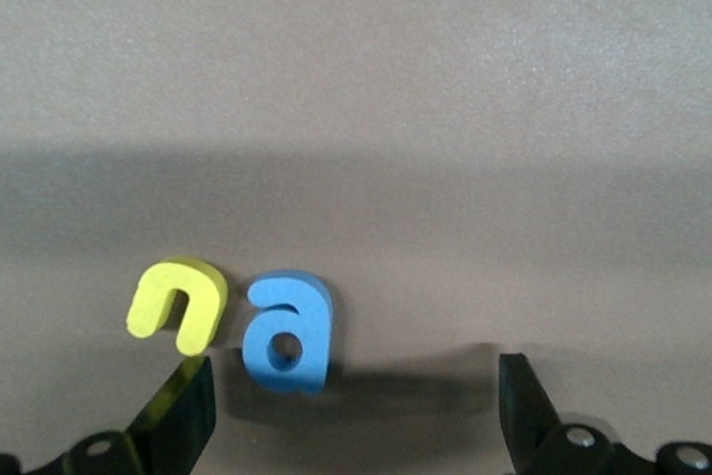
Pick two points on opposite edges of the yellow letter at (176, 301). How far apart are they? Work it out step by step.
True size ~ 2.4 cm
Edges: (137, 287), (219, 317)
Size in pixels = sqrt((219 - 137)**2 + (317 - 287)**2) = 87 px
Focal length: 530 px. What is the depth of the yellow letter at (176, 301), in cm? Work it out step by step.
Distance = focal length * true size / size in pixels = 530 * 2.4 / 87 = 14.6 cm
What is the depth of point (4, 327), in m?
0.154
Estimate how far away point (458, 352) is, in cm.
15.6
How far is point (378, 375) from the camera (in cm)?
15.6
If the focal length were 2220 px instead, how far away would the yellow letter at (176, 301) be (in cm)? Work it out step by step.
Distance = focal length * true size / size in pixels = 2220 * 2.4 / 87 = 61.2 cm
